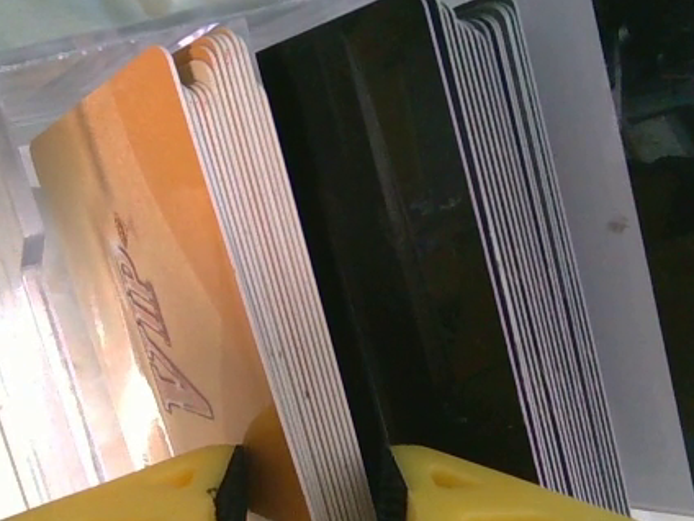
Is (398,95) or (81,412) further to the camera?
(81,412)

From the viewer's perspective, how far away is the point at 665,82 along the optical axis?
89mm

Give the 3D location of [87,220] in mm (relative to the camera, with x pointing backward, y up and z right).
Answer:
(-104, 7, -43)

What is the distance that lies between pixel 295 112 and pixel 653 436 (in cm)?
7.4

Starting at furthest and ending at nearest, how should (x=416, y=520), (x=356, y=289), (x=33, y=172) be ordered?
(x=33, y=172) > (x=356, y=289) > (x=416, y=520)

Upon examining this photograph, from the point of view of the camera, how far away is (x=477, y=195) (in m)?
0.080

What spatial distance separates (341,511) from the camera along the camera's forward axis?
83mm

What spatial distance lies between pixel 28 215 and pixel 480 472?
3.66 inches

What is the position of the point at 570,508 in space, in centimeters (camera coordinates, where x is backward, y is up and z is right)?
(-7.2, -2.7, 2.4)

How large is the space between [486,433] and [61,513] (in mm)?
53

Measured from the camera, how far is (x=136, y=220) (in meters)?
0.091

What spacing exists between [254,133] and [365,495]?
0.158ft

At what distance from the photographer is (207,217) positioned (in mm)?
77

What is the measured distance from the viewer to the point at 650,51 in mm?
89

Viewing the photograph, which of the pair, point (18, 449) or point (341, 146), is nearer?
point (341, 146)

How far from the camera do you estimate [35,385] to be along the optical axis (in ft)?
0.403

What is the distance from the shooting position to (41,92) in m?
0.119

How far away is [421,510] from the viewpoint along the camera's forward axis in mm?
72

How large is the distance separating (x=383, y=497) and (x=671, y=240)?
5.4 centimetres

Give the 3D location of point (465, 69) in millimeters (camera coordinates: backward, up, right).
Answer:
(-78, 23, 14)

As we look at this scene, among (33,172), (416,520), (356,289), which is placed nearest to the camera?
(416,520)
